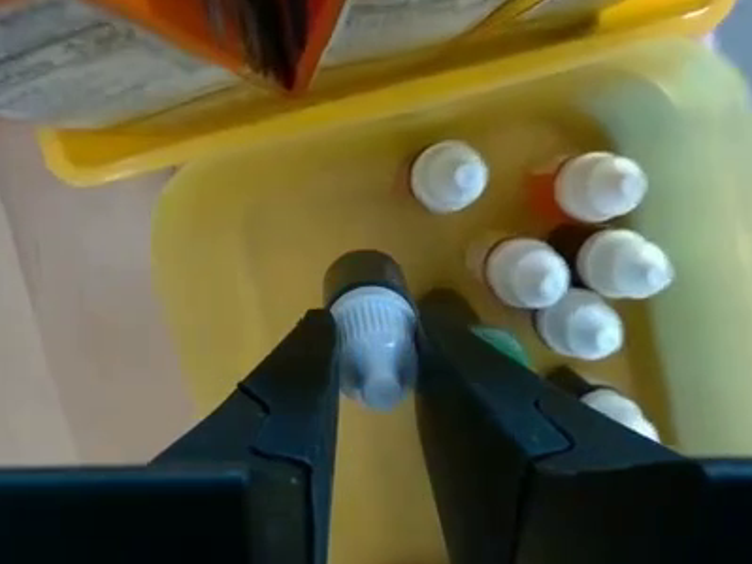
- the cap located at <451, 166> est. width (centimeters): 1.9
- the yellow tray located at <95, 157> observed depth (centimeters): 13.4
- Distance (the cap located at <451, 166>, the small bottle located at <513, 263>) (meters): 0.029
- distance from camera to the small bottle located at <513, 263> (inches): 6.0
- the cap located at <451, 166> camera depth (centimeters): 14.7
